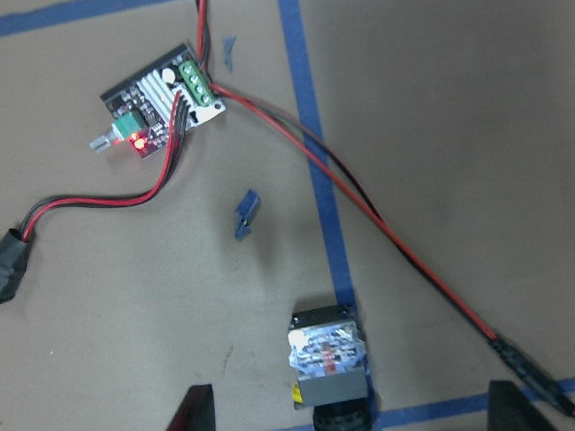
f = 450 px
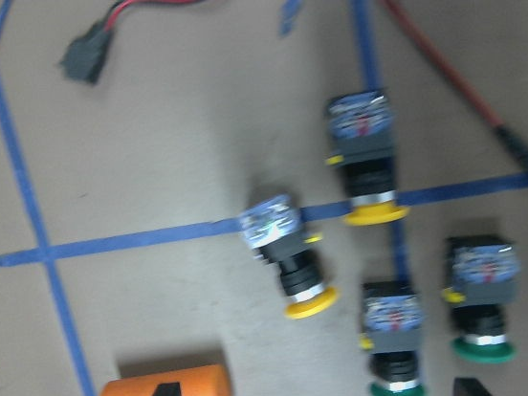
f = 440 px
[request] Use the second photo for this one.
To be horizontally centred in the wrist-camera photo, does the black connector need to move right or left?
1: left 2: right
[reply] 2
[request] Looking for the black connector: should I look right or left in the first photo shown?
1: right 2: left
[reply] 2
